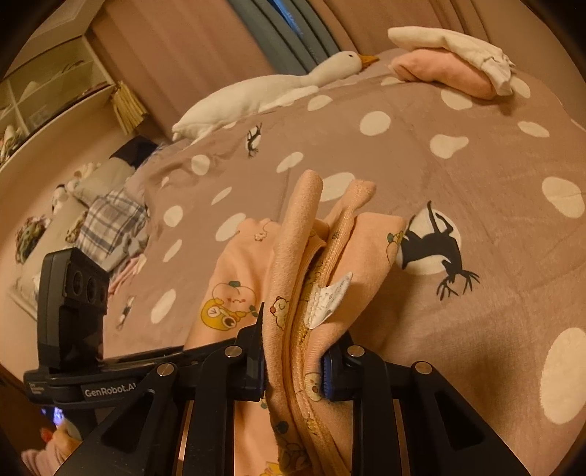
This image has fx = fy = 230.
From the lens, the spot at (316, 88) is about 23.6 inches away.
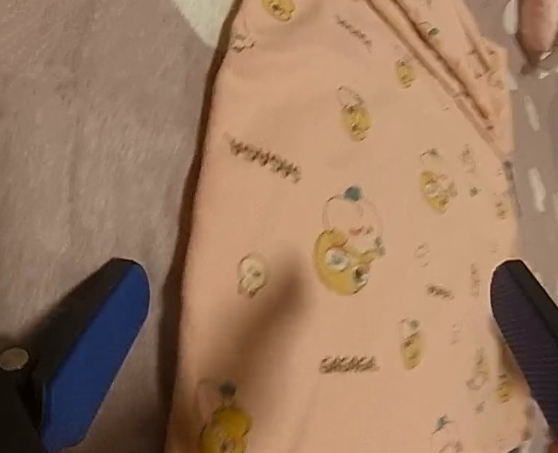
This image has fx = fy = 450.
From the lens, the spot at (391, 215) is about 8.4 inches away.
